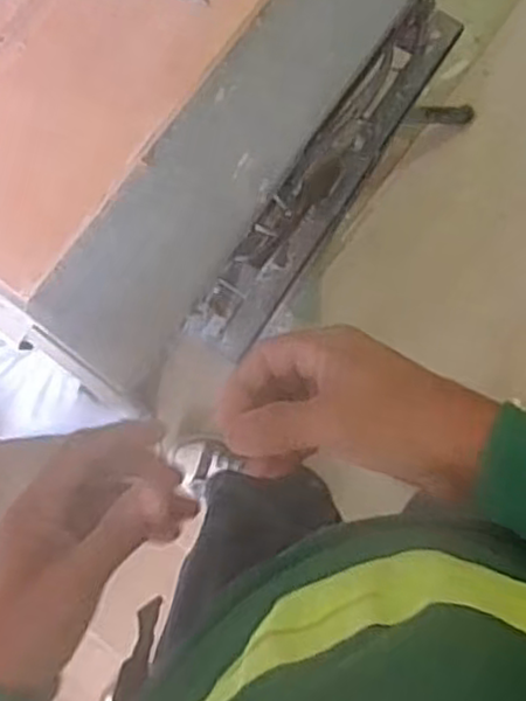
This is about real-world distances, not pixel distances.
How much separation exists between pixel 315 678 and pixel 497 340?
3.852ft

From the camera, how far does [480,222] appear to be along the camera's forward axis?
1451 millimetres

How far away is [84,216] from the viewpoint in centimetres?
59.6

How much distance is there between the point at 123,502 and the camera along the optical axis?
455mm

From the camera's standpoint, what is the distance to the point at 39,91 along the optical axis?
588mm

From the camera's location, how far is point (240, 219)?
23.35 inches

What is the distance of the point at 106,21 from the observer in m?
0.579

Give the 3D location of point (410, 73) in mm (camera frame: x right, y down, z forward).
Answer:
(170, -319, 866)

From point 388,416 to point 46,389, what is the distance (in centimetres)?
88.3

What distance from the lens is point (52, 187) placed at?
594 mm

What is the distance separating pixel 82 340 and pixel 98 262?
0.059 meters

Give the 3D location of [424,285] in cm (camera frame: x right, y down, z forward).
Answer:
(30.0, -12.5, 146.8)

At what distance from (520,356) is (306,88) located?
0.984 metres

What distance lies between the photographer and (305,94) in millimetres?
583

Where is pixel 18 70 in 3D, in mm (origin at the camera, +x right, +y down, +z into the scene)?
(-190, -215, 585)

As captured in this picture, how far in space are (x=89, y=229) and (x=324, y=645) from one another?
1.138 feet

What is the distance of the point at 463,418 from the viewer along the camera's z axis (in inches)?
16.90
